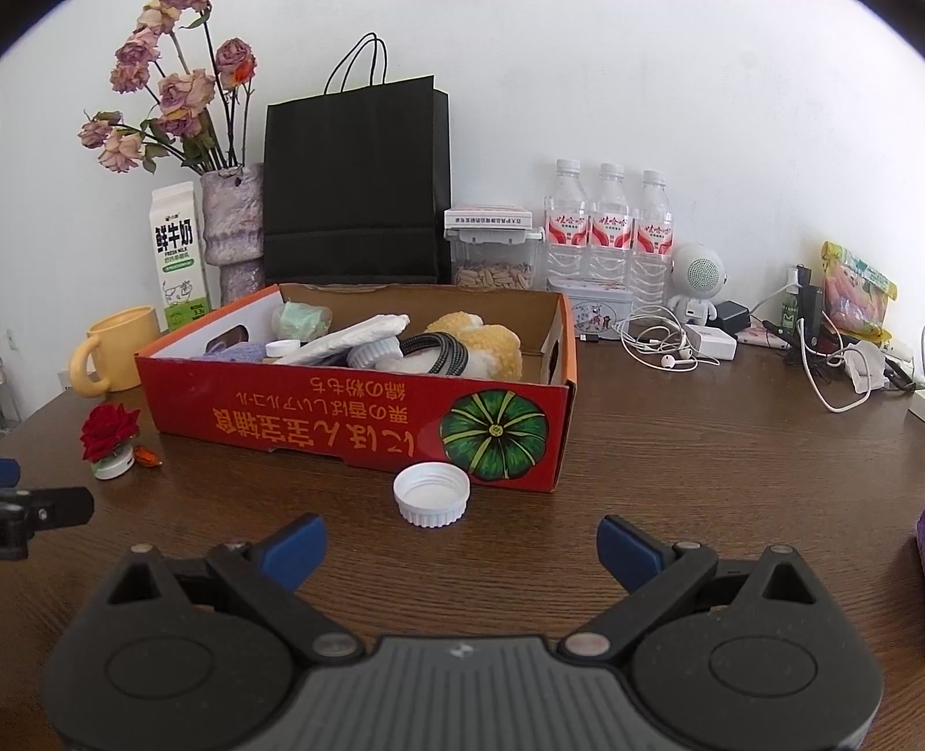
### Tracing a straight line with your finger from the red rose @ (109, 431) toward the loose white ribbed cap @ (431, 494), do you move right or left?
Right.

### Sweeping the gripper from the image's right edge toward its left edge, which object does it meet first, the red rose @ (109, 431) or the loose white ribbed cap @ (431, 494)?
The loose white ribbed cap.

### If you ran np.fliplr on the photo, which side would the yellow mug appear on, left or right?
Right.

### Suppose a robot must pull the yellow mug, not push it, so it lines up with the image centre. Which side of the yellow mug should the gripper hold, left or right?
Right.

